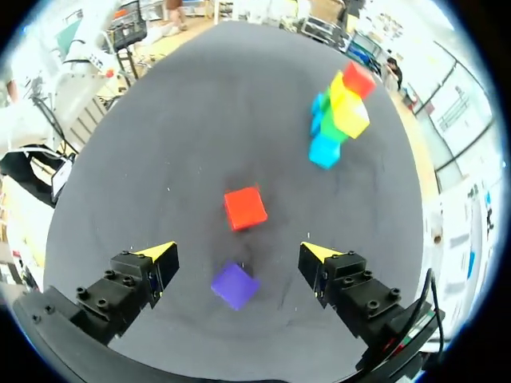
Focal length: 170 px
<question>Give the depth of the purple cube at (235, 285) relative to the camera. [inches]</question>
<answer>Somewhere near 4.7 in.</answer>
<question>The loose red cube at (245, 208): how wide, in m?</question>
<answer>0.032 m or so.</answer>
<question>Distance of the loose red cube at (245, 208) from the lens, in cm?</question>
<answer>Close to 14.6 cm.</answer>
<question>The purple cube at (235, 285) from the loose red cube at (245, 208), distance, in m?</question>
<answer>Roughly 0.067 m.</answer>
